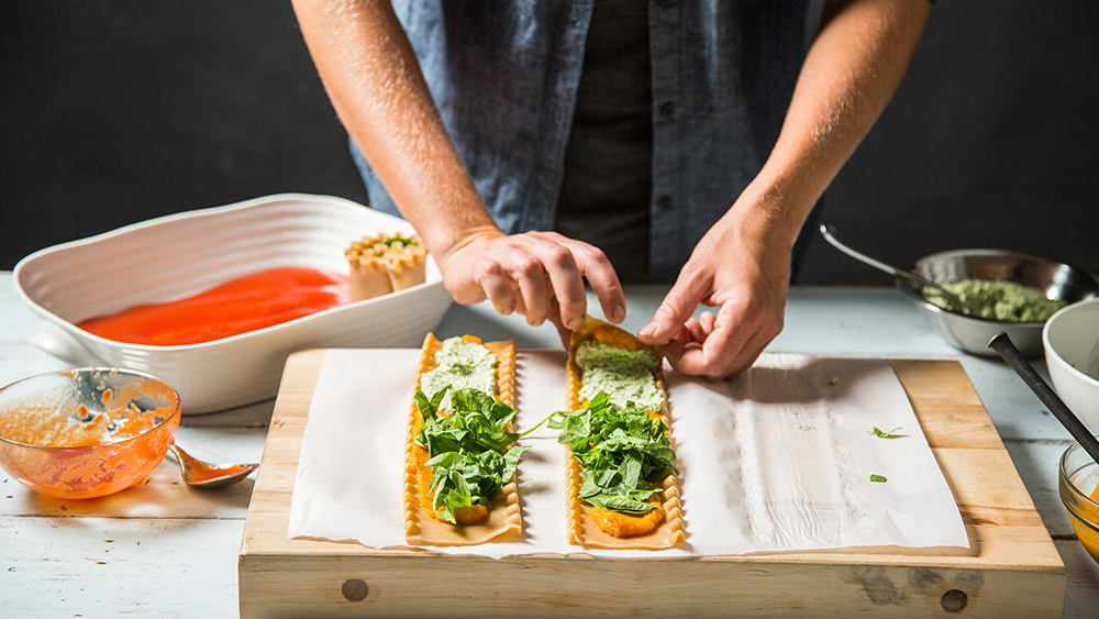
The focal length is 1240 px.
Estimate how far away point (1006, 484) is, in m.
0.737
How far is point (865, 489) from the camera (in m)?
0.728
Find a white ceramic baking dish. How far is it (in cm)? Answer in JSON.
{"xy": [208, 266], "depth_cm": 95.6}
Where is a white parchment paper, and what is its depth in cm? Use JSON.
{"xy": [722, 448], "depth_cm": 76.0}
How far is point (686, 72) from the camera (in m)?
0.988
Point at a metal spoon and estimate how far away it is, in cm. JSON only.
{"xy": [891, 268], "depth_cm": 93.9}
